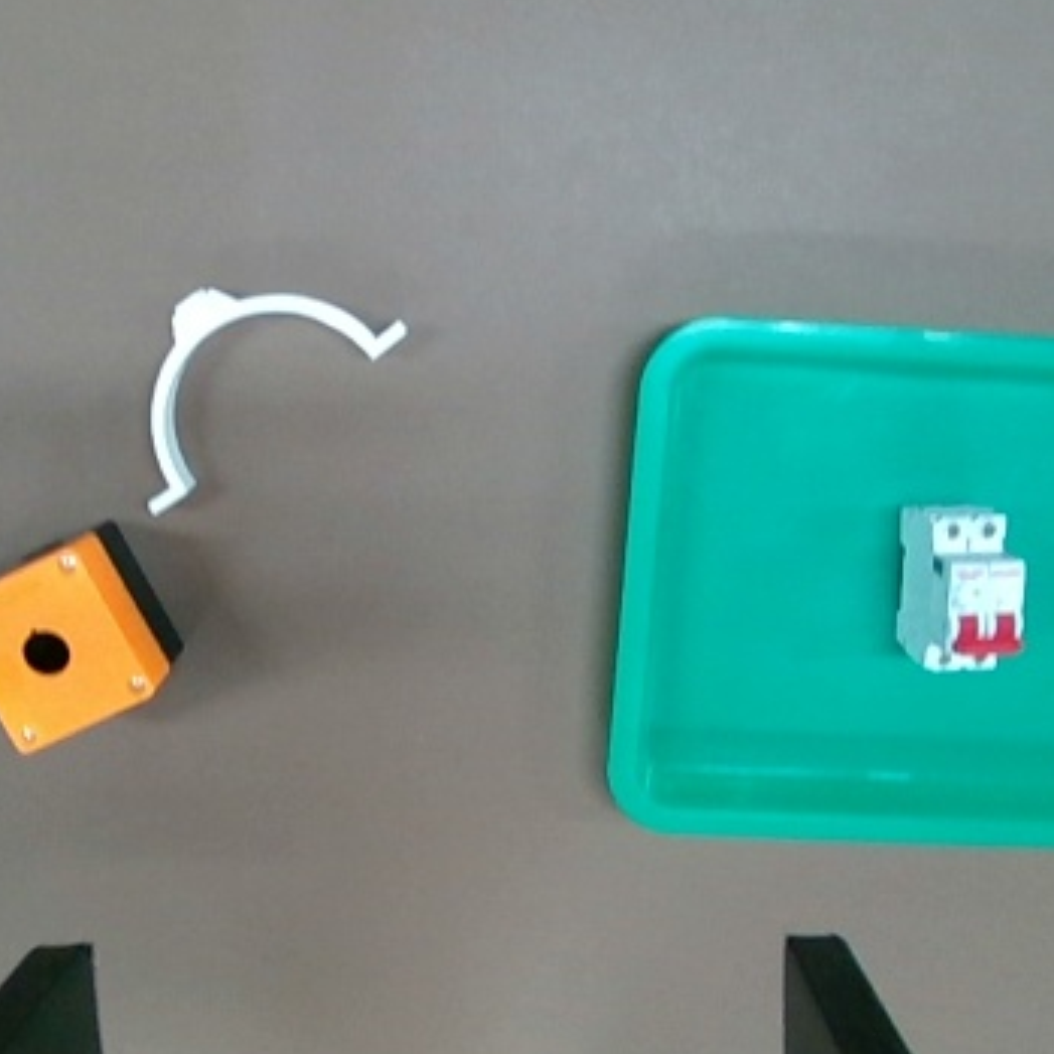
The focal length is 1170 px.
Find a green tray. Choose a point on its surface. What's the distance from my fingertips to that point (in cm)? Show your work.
Where the fingertips would meet: pixel (440, 961), depth ~ 16.4 cm
Green tray: pixel (774, 714), depth ~ 61.9 cm
Forward = object depth - fingertip depth = 61.9 - 16.4 = 45.5 cm
Right of the fingertips ~ 14.7 cm
Down from the fingertips ~ 3.5 cm
Total distance = sqrt(forward**2 + right**2 + down**2) = sqrt(45.5**2 + 14.7**2 + 3.5**2) = 47.9 cm
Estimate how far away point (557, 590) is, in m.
0.600
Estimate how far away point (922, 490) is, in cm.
59.3
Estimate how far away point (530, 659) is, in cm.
60.9
